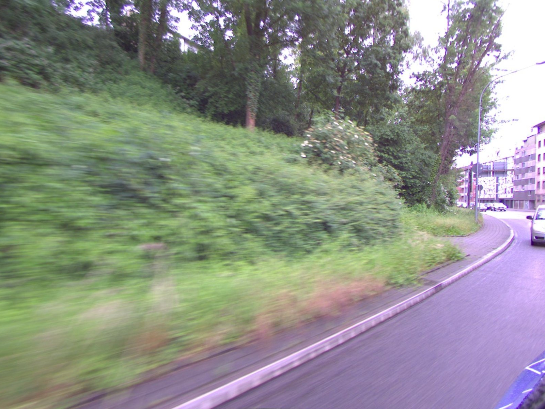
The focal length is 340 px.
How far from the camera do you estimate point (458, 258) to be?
27.7ft

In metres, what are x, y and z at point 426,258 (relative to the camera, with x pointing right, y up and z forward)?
(3.18, -1.07, 7.04)

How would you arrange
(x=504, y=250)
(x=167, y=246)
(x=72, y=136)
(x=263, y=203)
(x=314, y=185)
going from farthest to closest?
(x=504, y=250)
(x=314, y=185)
(x=263, y=203)
(x=72, y=136)
(x=167, y=246)

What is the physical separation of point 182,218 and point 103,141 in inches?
54.8

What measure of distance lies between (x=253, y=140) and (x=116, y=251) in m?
10.3

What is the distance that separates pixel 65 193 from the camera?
12.5 feet

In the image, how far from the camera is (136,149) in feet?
14.9

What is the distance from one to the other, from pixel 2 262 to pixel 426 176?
78.5ft

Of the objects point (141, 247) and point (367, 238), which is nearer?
point (141, 247)

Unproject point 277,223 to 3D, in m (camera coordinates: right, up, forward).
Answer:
(0.08, -0.31, 5.94)

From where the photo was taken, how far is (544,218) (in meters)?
13.2

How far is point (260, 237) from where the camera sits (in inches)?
201

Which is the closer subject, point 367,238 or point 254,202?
point 254,202

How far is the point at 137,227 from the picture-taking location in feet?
13.6

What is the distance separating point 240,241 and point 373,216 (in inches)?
142

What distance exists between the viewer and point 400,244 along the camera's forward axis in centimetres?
714

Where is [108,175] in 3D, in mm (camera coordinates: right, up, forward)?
(-2064, 360, 4220)

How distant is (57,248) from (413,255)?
5991 millimetres

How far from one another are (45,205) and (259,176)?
3629 mm

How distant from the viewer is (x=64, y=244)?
12.2ft

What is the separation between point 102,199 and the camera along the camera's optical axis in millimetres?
4133

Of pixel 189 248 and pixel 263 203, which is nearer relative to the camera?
pixel 189 248

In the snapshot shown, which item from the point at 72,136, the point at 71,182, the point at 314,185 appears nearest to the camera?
the point at 71,182
